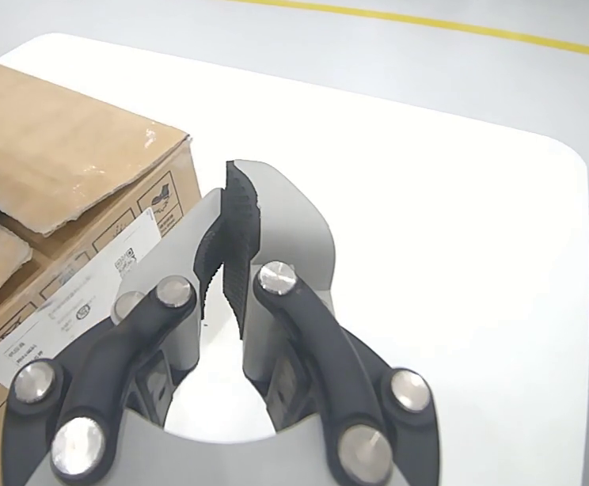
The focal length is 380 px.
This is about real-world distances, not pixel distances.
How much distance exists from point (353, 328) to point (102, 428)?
305mm

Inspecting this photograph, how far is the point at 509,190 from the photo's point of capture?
0.450 m

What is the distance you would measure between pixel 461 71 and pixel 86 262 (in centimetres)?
190.3

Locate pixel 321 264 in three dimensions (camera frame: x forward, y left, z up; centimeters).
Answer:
(10.3, -0.6, -0.6)

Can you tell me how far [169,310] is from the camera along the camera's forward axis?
0.270ft

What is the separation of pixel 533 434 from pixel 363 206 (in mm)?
236

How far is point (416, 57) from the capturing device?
70.25 inches

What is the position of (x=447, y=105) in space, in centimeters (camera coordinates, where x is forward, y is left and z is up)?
(157.3, -61.1, 54.9)

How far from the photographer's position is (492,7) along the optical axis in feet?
6.920

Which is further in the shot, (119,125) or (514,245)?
(514,245)

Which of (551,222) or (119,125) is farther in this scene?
(551,222)

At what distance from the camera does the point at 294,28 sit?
1.954 m

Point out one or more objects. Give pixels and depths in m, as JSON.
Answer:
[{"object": "white table", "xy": [412, 200], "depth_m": 0.438}]

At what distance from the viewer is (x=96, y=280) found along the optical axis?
8.75 inches

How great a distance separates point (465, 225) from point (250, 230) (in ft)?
1.202

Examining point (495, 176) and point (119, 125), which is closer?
point (119, 125)

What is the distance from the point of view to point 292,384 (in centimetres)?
8.8

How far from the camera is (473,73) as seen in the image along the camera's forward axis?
5.617 feet
